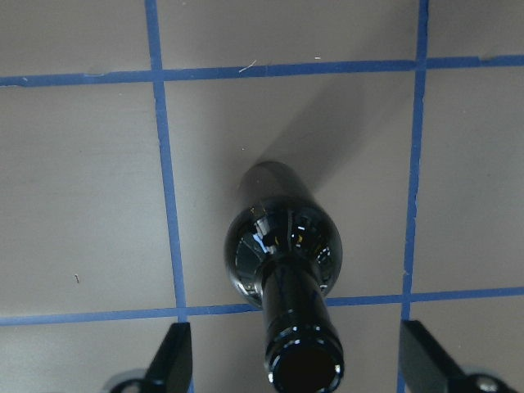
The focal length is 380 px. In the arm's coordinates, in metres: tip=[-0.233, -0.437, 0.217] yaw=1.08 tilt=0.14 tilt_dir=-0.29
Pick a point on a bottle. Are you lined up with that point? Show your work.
Bottle: at (282, 241)
Spot straight below the gripper: (293, 333)
Offset right in the image ≈ -0.001 m
Offset up in the image ≈ 0.022 m
Image right, in the arm's axes = (cos(yaw), sin(yaw)) = (cos(1.08), sin(1.08)) = (0.471, 0.882)
Image up, in the arm's axes = (-sin(yaw), cos(yaw)) = (-0.882, 0.471)
Move = offset right × image right + offset up × image up = -0.001 × (0.471, 0.882) + 0.022 × (-0.882, 0.471) = (-0.020, 0.009) m
Target = tip + move = (-0.233, -0.437) + (-0.020, 0.009) = (-0.253, -0.428) m
Length of the move = √((-0.020)² + 0.009²) = 0.022 m
Lined up (within 0.02 m)? 0.022 ≥ 0.02, so no
